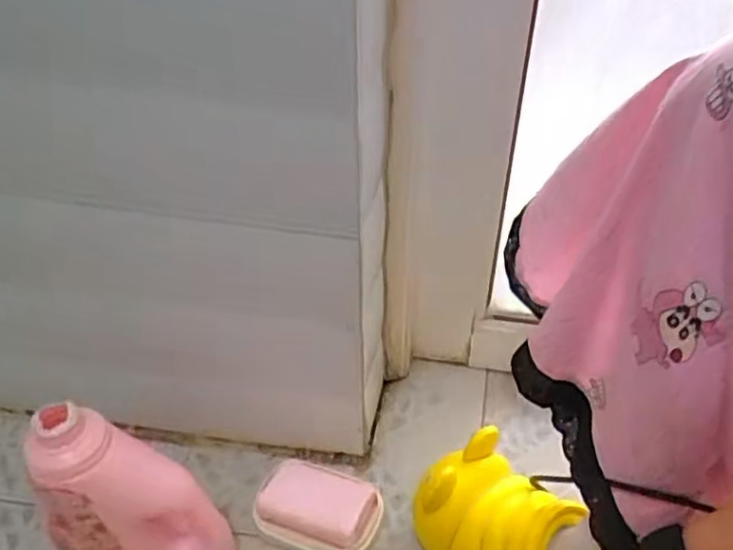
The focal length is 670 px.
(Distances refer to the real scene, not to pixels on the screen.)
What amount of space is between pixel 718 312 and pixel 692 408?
0.07 m

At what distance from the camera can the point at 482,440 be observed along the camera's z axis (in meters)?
0.60

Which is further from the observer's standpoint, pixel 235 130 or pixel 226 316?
pixel 226 316

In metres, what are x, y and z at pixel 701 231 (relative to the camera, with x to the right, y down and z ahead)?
(0.189, -0.025, 0.362)

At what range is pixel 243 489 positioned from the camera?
2.266ft

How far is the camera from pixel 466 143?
0.63 metres

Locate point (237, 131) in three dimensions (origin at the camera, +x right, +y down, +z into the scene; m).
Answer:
(-0.086, -0.097, 0.474)

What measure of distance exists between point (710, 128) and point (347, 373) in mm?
389

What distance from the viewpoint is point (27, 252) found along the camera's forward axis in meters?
0.59

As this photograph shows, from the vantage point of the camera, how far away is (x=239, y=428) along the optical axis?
70.8 centimetres

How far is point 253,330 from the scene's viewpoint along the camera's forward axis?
61.8cm

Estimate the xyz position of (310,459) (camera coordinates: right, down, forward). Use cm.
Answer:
(-5.6, 19.3, 71.1)

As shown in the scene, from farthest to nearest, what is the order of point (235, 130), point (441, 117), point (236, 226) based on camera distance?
point (441, 117) → point (236, 226) → point (235, 130)

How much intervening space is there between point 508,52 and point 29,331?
499 mm

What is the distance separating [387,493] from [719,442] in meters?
0.37

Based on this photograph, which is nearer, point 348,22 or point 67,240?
point 348,22

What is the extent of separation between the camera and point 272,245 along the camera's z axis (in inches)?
21.12

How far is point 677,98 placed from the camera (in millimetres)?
364

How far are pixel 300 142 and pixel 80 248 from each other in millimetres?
222

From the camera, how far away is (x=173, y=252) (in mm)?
562

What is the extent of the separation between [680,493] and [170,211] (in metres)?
0.42

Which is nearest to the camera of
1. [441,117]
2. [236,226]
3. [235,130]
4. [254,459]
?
[235,130]

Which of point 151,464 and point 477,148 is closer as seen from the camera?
point 151,464
